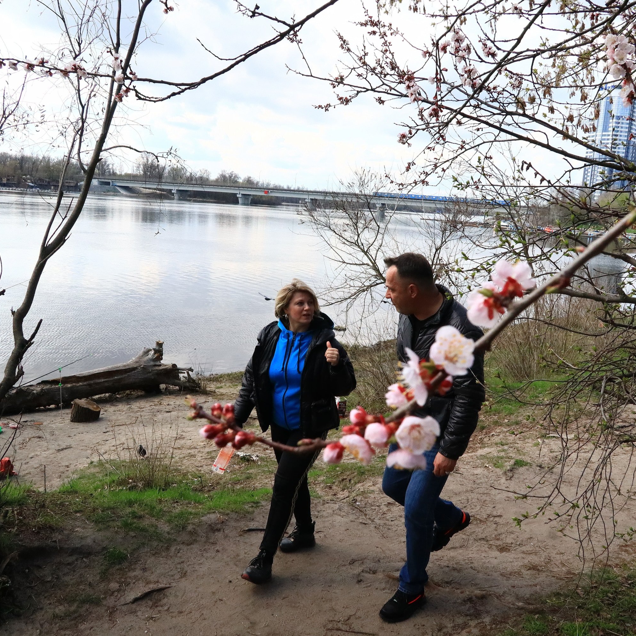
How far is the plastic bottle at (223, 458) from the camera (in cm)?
320.9
